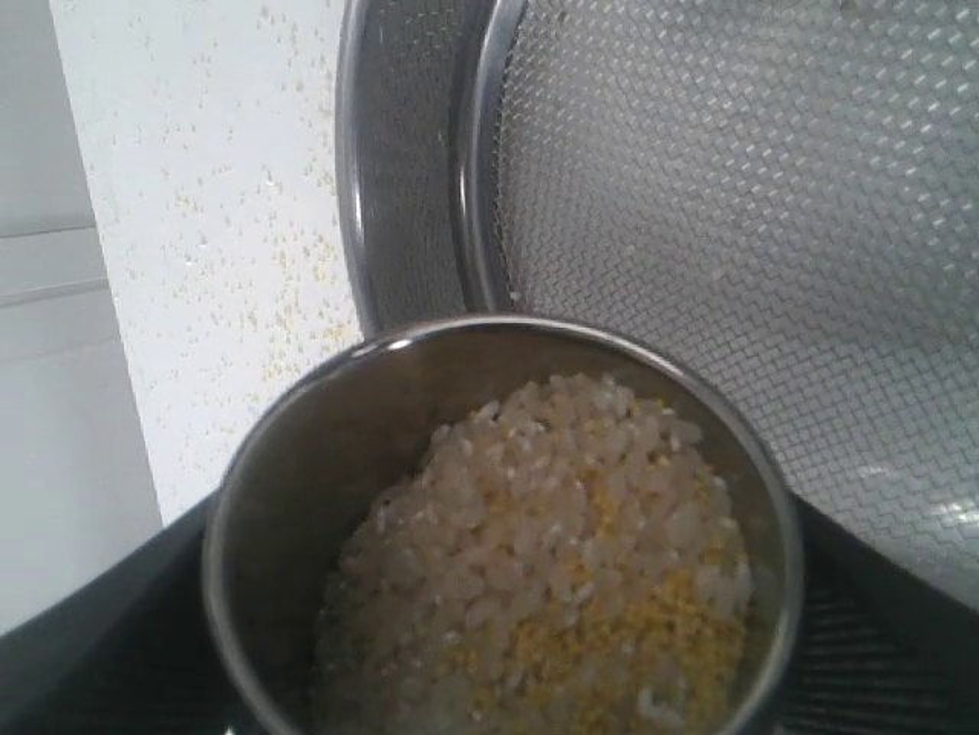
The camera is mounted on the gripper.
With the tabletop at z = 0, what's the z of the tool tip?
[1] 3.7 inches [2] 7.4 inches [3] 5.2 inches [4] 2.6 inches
1
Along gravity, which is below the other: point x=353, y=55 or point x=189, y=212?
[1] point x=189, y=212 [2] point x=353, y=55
1
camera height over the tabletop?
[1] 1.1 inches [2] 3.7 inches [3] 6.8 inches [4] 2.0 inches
3
